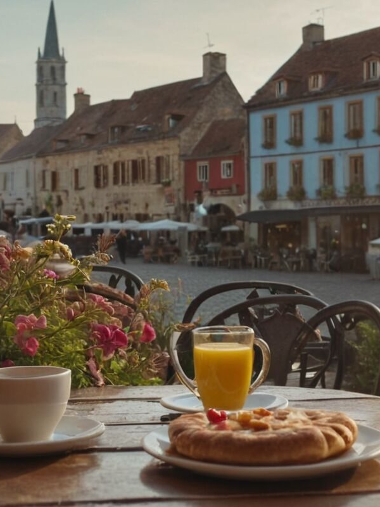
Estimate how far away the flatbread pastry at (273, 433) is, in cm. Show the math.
Opposite edges: (168, 437), (357, 437)
Physical size ≈ 33.0 cm
Apparent size = 357 − 168 = 189 px
Focal length ≈ 880 px
Distance = focal length × physical size ÷ apparent size = 880 × 33.0 ÷ 189 = 153.7 cm
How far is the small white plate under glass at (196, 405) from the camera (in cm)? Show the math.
Opposite edges: (160, 403), (288, 402)
Physical size ≈ 31.3 cm
Apparent size = √((288 − 160)² + (403 − 402)²) = 128 px
Distance = focal length × physical size ÷ apparent size = 880 × 31.3 ÷ 128 = 215.2 cm
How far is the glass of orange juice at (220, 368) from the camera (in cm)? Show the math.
Opposite edges: (170, 356), (270, 357)
Physical size ≈ 23.7 cm
Apparent size = √((270 − 170)² + (357 − 356)²) = 100 px
Distance = focal length × physical size ÷ apparent size = 880 × 23.7 ÷ 100 = 208.6 cm
